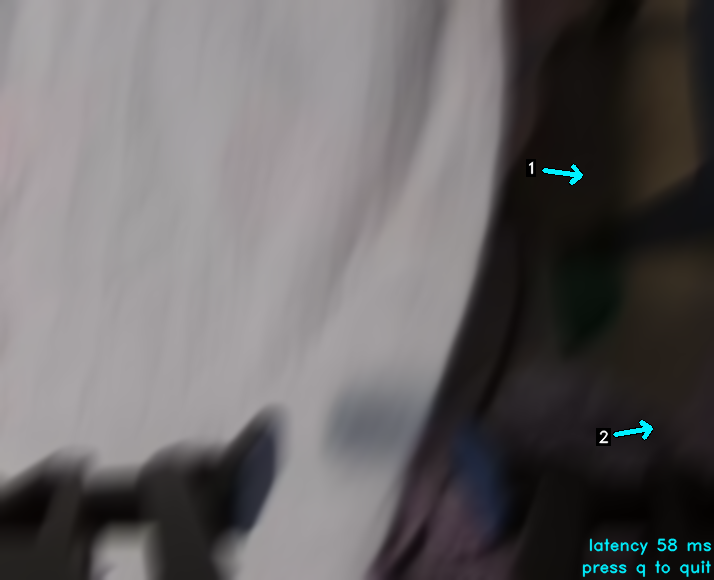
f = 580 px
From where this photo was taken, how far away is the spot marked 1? approx. 60.6 centimeters
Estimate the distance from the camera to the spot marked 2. approx. 16.7 centimeters
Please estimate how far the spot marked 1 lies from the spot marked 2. approx. 49.7 centimeters
